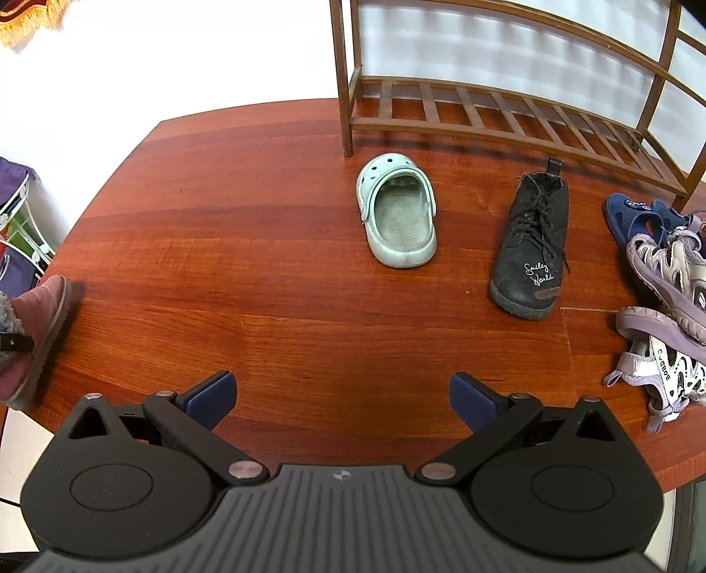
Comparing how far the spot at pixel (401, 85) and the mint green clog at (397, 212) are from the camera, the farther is the spot at pixel (401, 85).
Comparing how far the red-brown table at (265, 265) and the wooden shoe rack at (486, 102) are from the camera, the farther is the wooden shoe rack.
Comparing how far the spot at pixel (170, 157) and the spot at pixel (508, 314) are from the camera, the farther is the spot at pixel (170, 157).
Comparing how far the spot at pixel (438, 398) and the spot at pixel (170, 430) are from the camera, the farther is the spot at pixel (438, 398).
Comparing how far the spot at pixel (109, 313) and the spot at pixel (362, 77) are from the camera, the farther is the spot at pixel (362, 77).
